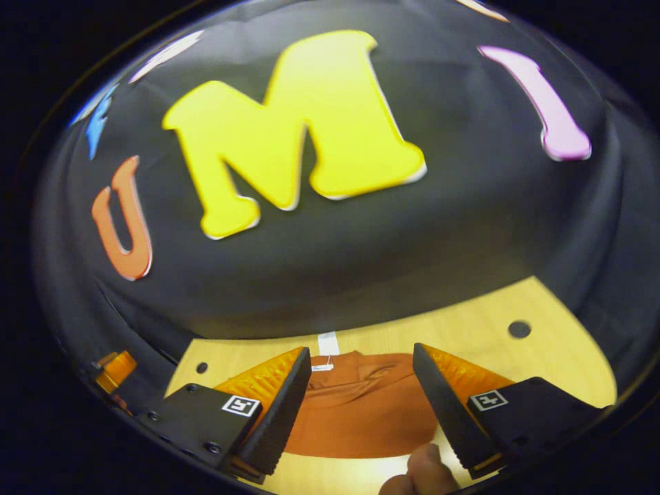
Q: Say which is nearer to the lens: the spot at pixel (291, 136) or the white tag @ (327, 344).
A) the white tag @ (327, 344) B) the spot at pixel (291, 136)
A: B
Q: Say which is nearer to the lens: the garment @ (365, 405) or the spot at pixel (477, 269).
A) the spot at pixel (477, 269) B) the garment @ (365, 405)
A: B
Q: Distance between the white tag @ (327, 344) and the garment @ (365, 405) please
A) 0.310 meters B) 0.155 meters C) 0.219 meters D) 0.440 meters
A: C
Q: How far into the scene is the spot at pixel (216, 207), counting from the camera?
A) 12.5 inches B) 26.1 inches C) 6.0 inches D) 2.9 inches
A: A
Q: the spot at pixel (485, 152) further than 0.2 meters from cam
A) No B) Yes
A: B
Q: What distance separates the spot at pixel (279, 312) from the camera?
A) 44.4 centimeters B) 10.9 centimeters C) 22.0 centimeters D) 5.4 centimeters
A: A
